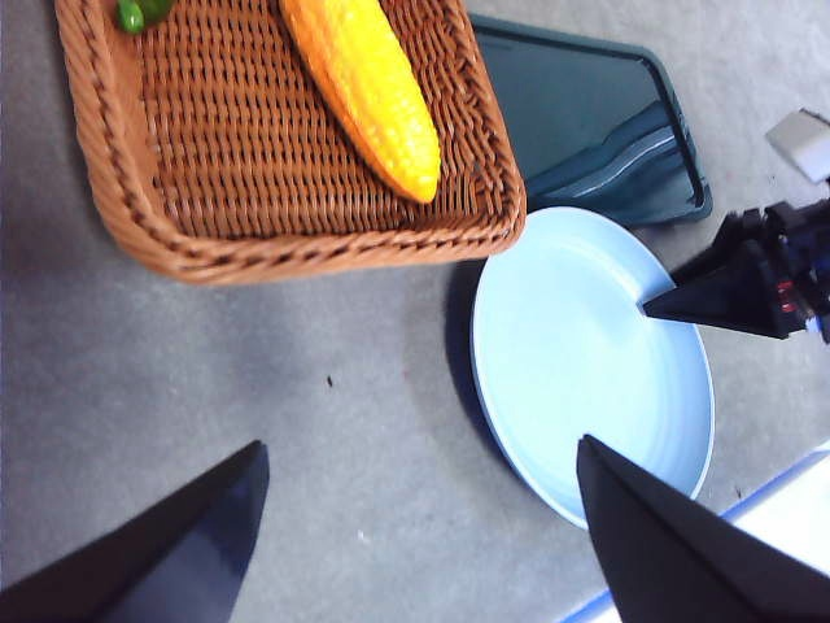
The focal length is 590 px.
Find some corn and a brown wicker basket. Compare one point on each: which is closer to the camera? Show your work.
Corn: pixel (362, 85), depth ≈ 29.3 cm
Brown wicker basket: pixel (195, 247), depth ≈ 20.8 cm
Depths: 20.8 < 29.3
Answer: brown wicker basket
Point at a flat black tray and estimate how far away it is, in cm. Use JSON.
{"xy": [582, 117], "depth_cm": 46.4}
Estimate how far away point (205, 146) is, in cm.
28.4
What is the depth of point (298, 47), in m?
0.31
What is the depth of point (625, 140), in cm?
48.5
